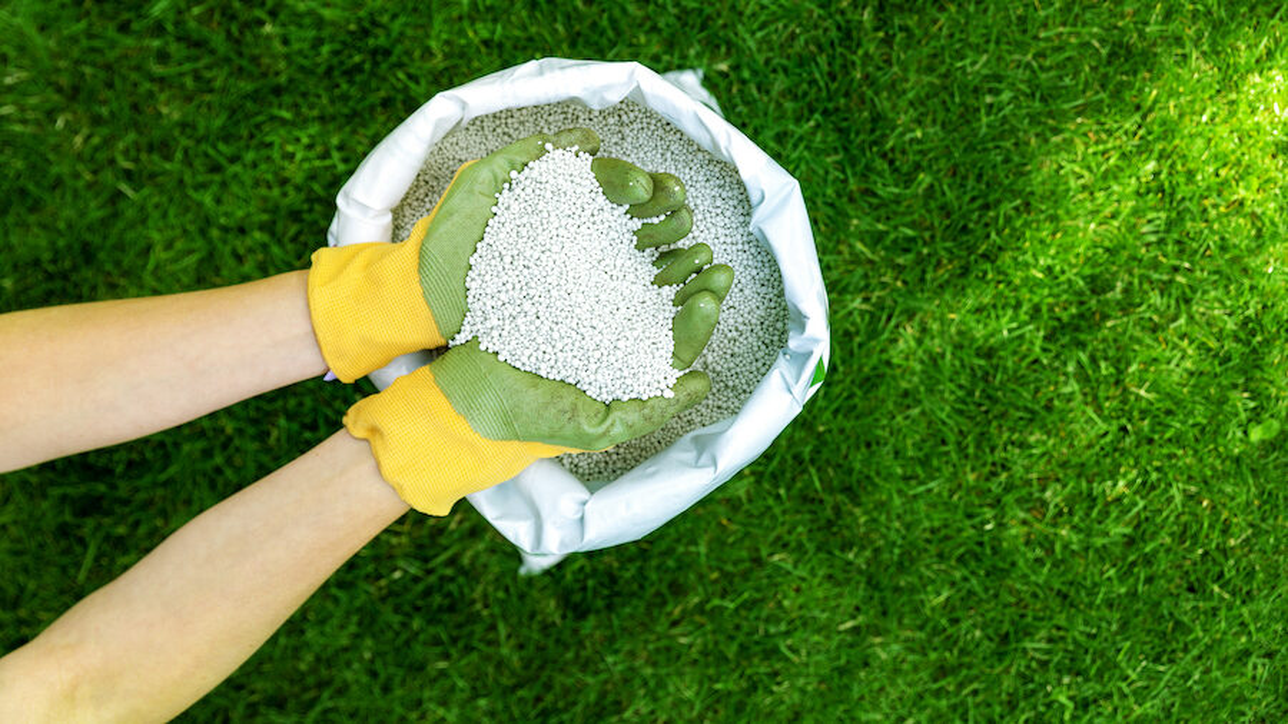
the gardening glove located at (x=525, y=408) real-world length:
21.6 centimeters
estimated width of the white plastic bag located at (x=697, y=454):
27.2 centimeters
the gardening glove located at (x=525, y=408) distance from the white plastic bag located at (x=697, y=454):
10.6 centimeters
